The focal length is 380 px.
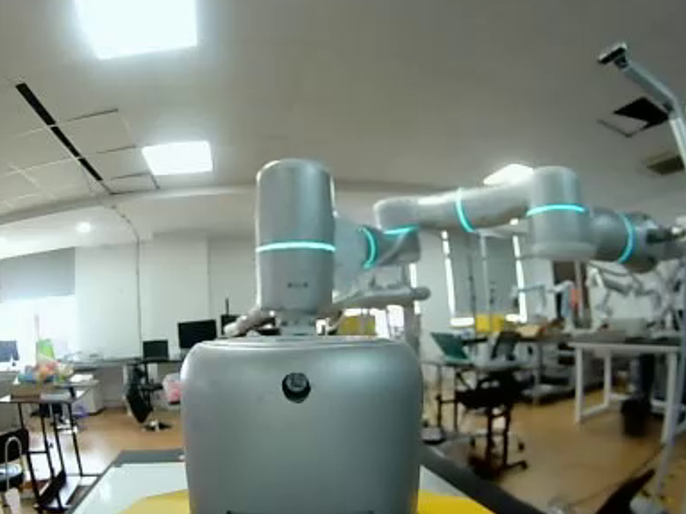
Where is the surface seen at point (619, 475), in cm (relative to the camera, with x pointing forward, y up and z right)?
(155.6, -119.4, 173.8)

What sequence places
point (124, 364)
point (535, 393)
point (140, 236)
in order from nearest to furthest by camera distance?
point (535, 393), point (124, 364), point (140, 236)

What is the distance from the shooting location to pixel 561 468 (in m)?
1.852

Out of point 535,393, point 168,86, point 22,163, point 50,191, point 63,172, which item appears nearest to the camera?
point 168,86

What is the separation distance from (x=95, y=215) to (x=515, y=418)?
16.562 feet

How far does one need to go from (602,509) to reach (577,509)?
899mm

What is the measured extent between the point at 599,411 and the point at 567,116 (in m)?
2.678

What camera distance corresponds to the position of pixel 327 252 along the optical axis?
461 millimetres

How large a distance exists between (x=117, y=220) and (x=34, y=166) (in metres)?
1.626

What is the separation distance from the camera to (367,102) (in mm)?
2732

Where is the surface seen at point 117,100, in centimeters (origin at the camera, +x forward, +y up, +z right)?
(212.8, 116.8, -149.6)

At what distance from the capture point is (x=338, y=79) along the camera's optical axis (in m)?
2.410

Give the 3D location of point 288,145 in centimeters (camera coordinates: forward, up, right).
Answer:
(331.9, 102.7, -47.2)

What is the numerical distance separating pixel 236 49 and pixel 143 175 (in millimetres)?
2043

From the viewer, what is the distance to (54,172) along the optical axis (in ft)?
9.000

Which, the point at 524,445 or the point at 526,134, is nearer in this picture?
the point at 524,445

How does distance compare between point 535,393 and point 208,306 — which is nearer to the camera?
point 535,393

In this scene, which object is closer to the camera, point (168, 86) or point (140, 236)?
point (168, 86)

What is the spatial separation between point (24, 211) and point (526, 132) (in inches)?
209.35

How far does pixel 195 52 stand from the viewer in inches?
74.72

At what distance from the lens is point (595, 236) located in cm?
65.2

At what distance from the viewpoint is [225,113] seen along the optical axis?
265.5 centimetres

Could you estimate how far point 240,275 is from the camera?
4700 mm
